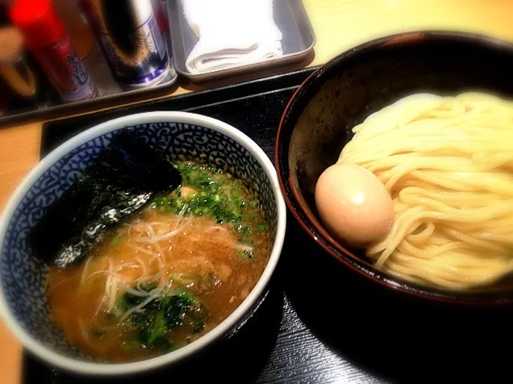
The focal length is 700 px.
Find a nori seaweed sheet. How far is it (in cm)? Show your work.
Position in the image: (102, 199)
Opposite edges: (37, 256), (155, 152)
Size in the image = √((155 − 37)² + (256 − 152)²) = 157 px
Real size ≈ 8.8 cm
Distance = focal length × real size / size in the image = 700 × 8.8 / 157 = 39.2 cm
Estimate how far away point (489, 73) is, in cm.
39.7
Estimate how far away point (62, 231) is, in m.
0.38
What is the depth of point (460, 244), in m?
0.36
